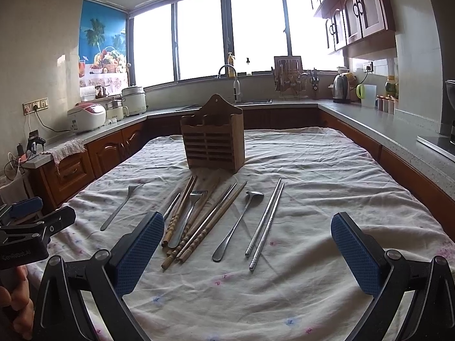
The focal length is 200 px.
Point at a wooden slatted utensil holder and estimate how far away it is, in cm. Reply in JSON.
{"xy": [213, 134], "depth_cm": 46.5}
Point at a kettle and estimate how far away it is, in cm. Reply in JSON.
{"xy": [340, 85], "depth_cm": 136.0}
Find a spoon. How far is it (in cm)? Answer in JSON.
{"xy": [218, 254], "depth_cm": 23.5}
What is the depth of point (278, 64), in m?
1.678
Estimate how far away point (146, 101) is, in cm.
216.9
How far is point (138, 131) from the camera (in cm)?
147.4
